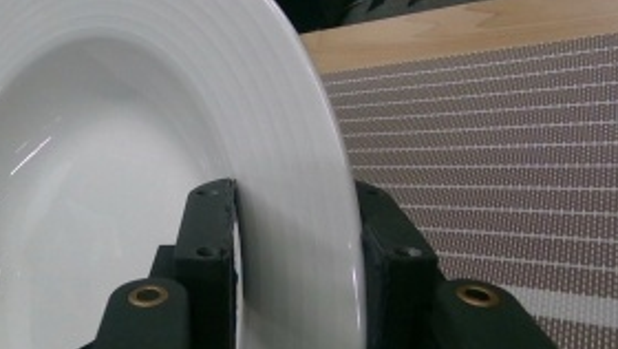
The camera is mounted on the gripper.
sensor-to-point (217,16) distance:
99mm
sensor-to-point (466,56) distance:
306mm
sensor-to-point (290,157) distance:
87mm
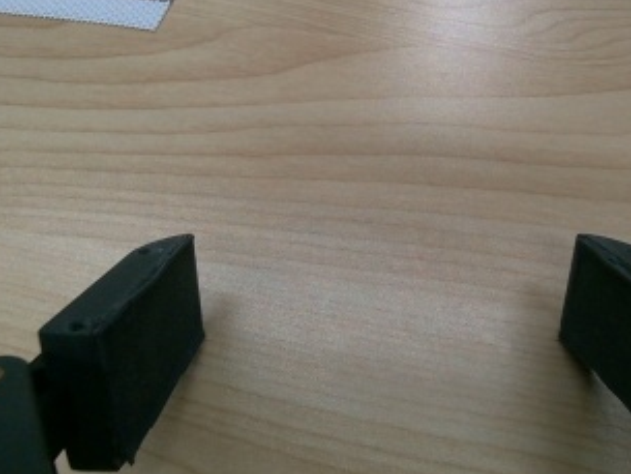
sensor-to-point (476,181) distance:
119mm
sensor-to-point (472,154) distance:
123mm
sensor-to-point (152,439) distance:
95mm
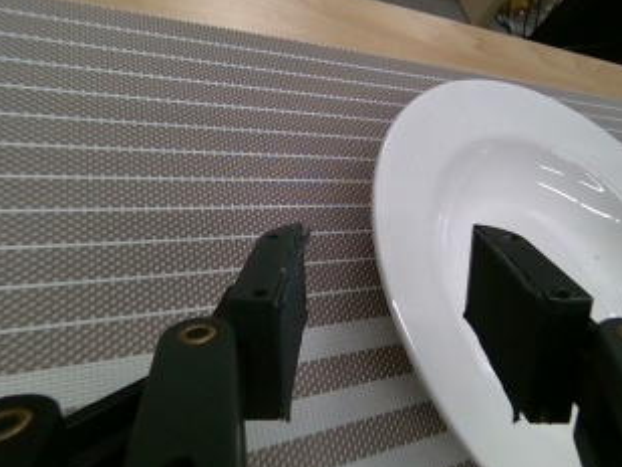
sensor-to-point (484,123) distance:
200mm
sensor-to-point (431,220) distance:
161mm
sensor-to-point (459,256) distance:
188mm
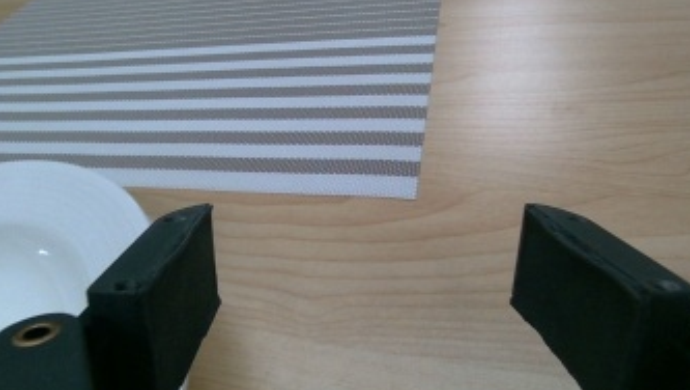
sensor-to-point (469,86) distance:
272mm
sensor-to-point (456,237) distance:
202mm
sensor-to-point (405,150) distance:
243mm
